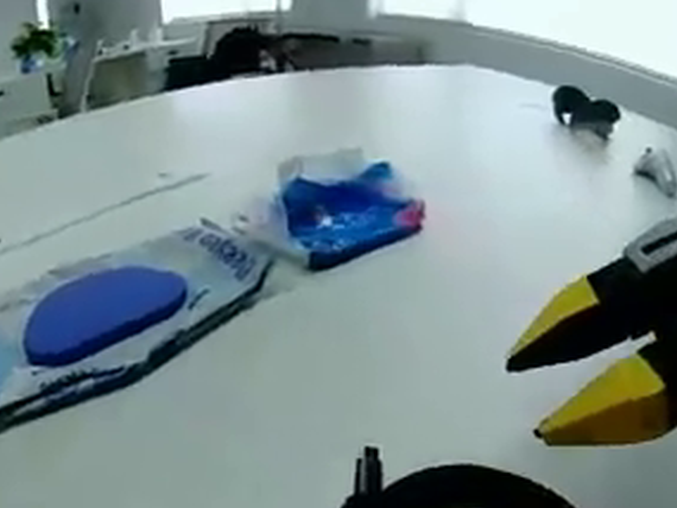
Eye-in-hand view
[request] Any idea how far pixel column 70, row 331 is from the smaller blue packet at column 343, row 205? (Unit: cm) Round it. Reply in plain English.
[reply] A string stretched from pixel column 70, row 331 to the smaller blue packet at column 343, row 205 would measure 24 centimeters.
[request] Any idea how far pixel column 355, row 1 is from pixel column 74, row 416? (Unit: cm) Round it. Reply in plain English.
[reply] A string stretched from pixel column 355, row 1 to pixel column 74, row 416 would measure 297 centimeters.
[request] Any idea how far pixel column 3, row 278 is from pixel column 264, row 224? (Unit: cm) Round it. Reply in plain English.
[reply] A string stretched from pixel column 3, row 278 to pixel column 264, row 224 would measure 22 centimeters.
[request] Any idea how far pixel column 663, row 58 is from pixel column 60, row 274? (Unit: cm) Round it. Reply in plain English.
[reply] A string stretched from pixel column 663, row 58 to pixel column 60, row 274 would measure 235 centimeters.
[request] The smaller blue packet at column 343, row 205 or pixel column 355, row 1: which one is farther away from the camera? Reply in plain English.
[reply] Between the smaller blue packet at column 343, row 205 and pixel column 355, row 1, the greater distance from the camera belongs to pixel column 355, row 1.
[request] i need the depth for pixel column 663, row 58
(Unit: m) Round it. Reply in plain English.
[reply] Pixel column 663, row 58 sits 1.75 meters from the camera.
